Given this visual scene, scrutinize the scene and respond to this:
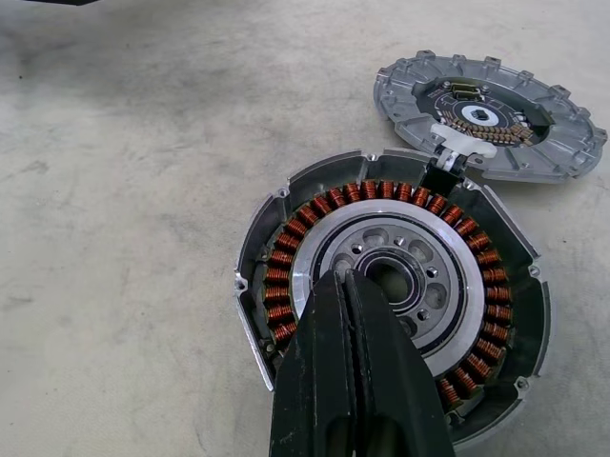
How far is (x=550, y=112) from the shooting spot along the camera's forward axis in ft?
0.52

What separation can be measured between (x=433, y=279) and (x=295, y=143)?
86 millimetres

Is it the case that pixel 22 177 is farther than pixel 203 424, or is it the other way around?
pixel 22 177

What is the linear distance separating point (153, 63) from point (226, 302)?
13.6 cm

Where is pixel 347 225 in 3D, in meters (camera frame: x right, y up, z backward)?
(0.015, 0.001, -0.121)

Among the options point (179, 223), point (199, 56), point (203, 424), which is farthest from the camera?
point (199, 56)

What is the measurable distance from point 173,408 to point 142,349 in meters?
0.02

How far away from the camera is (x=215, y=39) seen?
0.20 meters

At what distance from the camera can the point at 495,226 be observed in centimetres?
12.1

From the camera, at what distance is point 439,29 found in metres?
0.21

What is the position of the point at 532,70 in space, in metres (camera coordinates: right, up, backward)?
(0.115, 0.078, -0.187)

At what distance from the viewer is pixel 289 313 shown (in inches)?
3.94

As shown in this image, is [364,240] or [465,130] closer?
[364,240]

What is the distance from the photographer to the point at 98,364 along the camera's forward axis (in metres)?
0.12

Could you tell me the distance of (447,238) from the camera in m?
0.12

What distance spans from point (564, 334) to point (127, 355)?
0.476 feet

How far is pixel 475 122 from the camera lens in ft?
0.51

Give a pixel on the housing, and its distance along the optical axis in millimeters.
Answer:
(529, 328), 107 millimeters
